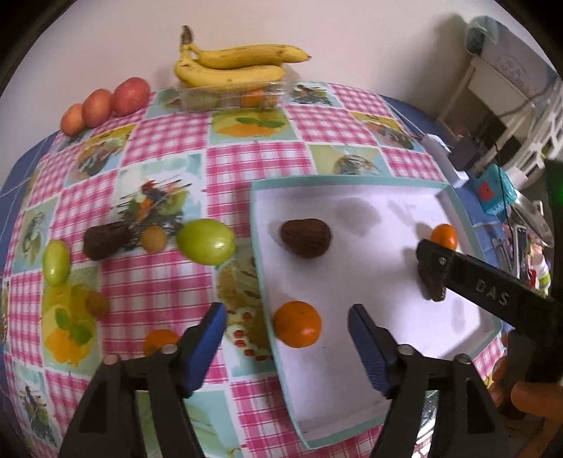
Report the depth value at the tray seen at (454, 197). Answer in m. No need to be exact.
0.25 meters.
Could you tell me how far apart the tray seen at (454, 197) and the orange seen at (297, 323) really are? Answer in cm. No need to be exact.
30 centimeters.
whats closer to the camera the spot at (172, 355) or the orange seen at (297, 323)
The spot at (172, 355).
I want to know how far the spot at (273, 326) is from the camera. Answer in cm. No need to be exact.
15 centimeters.
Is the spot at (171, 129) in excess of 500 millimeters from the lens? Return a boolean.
False
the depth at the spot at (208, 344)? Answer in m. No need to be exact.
0.08 meters.
